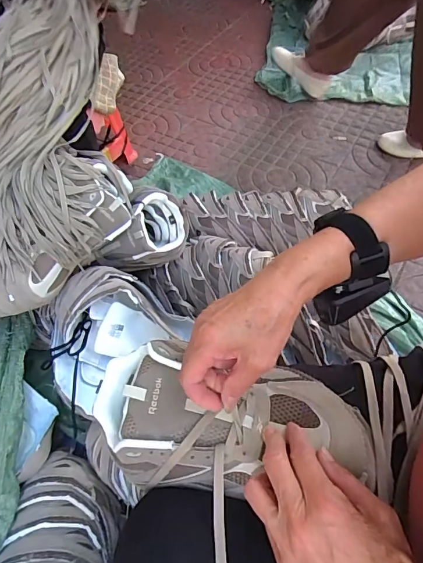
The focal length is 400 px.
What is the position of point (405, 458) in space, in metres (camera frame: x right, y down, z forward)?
(0.165, 0.151, 0.371)

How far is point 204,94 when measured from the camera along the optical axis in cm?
134.6

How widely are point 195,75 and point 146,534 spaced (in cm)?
143.4

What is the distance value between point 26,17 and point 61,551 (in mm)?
760

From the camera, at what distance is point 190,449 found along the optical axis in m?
0.362

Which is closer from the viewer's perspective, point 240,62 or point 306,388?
point 306,388

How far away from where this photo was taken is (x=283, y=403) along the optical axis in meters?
0.388

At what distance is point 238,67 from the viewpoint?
1.471m

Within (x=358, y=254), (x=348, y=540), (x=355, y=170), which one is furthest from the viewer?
(x=355, y=170)

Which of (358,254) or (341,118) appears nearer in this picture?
(358,254)

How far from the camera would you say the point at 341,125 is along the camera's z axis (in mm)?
1277

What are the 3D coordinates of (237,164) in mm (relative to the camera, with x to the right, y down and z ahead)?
(74, -350, 1169)

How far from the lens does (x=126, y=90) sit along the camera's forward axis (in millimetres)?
1349

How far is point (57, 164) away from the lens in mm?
553

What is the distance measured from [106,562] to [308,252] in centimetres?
50.0

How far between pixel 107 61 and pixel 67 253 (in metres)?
0.607

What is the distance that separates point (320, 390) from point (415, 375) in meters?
0.099

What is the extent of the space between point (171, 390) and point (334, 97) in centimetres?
128.7

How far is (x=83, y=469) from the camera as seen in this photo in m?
0.605

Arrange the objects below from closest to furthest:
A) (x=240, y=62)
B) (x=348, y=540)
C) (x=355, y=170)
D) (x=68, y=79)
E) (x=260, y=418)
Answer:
(x=348, y=540), (x=260, y=418), (x=68, y=79), (x=355, y=170), (x=240, y=62)

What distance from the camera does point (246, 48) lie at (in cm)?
152.8

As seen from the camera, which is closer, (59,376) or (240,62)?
(59,376)

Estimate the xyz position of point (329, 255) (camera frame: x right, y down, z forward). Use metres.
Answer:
(0.094, -0.022, 0.333)
